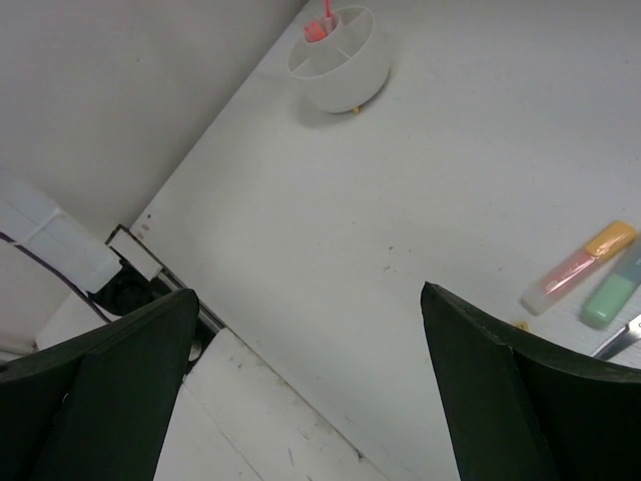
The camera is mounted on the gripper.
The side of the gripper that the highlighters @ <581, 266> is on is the right.
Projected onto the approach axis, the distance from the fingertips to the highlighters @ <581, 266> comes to 0.14 m.
